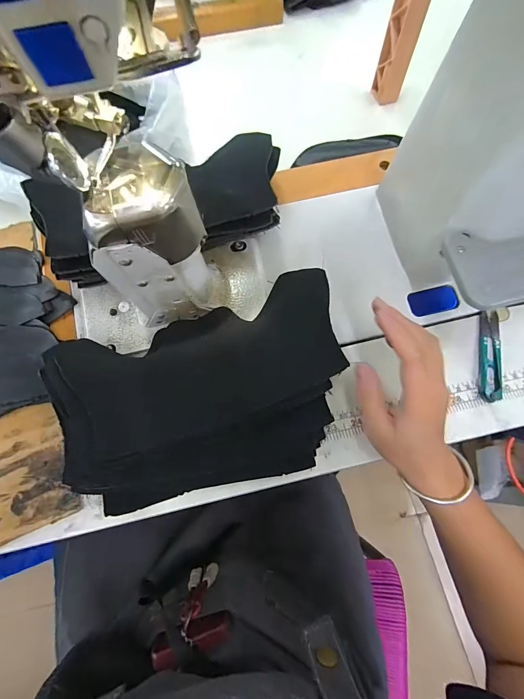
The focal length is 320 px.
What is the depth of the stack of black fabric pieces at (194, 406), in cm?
29.3
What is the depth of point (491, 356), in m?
0.319
